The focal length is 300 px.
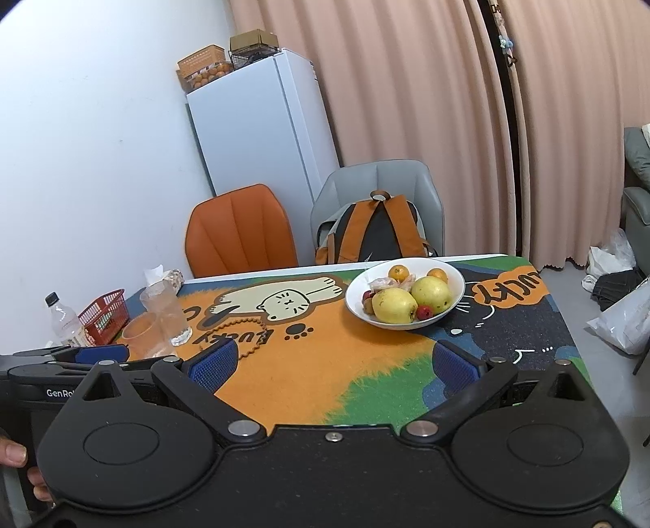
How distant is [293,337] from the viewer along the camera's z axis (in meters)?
0.52

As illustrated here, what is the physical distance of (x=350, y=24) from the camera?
4.049 ft

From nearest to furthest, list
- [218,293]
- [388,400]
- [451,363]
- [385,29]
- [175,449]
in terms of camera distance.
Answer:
1. [175,449]
2. [451,363]
3. [388,400]
4. [218,293]
5. [385,29]

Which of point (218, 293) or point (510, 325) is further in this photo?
point (218, 293)

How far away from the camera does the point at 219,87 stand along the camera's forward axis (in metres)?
1.10

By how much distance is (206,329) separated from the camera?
0.60 metres

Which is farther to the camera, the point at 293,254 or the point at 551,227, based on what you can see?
the point at 551,227

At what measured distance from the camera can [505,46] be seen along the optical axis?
104.3 centimetres

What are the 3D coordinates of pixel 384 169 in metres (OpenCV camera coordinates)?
(0.178, -0.345, 1.021)

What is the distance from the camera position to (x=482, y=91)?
4.005ft

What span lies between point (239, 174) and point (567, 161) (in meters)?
1.75

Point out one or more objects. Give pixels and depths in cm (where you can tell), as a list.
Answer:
- crumpled wrapper [382, 283]: 48.0 cm
- white bowl [457, 299]: 44.0 cm
- red basket [104, 315]: 62.5 cm
- bottle [63, 319]

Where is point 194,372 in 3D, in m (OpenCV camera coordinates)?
(-0.047, 0.035, 0.090)

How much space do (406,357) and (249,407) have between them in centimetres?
23.6

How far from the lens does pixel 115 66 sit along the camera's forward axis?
0.75 meters

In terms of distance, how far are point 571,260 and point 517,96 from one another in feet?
3.79

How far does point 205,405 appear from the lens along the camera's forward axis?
0.205ft

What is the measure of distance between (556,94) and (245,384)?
72.31 inches
